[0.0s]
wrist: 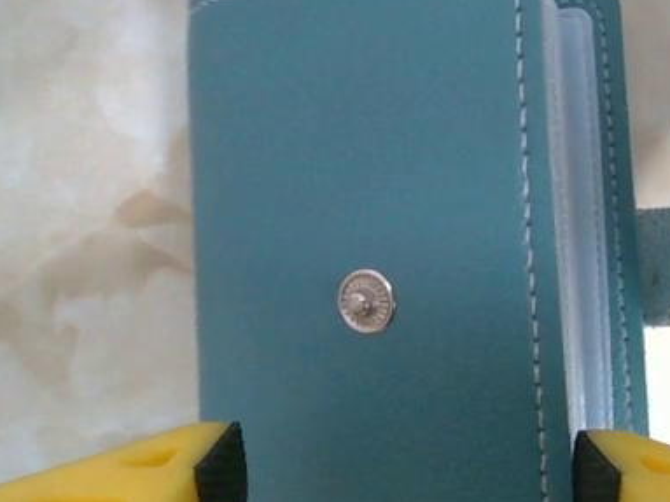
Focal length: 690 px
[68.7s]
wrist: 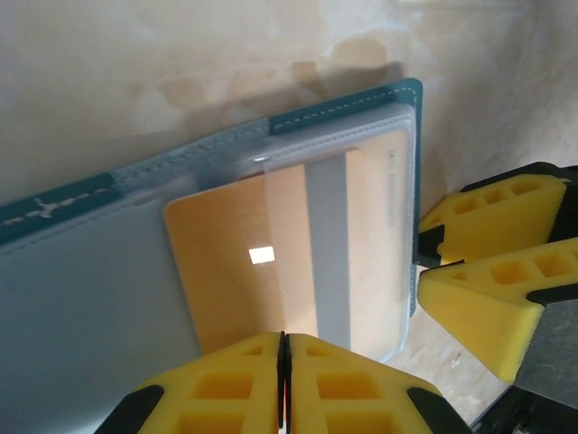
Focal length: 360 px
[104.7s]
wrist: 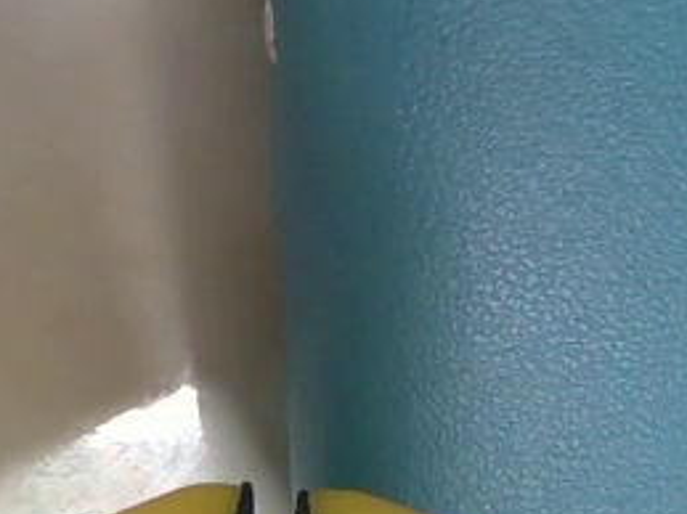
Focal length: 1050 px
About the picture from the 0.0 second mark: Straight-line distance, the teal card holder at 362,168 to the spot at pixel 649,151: 7.3 cm.
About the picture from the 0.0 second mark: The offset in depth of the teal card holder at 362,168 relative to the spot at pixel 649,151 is -3.9 cm.
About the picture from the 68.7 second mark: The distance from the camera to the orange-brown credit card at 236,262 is 9.0 cm.
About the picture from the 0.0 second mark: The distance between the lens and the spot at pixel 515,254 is 8.4 cm.
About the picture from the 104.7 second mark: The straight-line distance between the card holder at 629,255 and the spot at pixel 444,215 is 1.9 cm.
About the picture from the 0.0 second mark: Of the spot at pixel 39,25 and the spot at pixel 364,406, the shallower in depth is the spot at pixel 364,406.
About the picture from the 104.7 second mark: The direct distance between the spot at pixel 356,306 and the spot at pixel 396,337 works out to 0.4 cm.
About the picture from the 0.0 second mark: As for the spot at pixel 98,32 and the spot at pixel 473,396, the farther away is the spot at pixel 98,32.
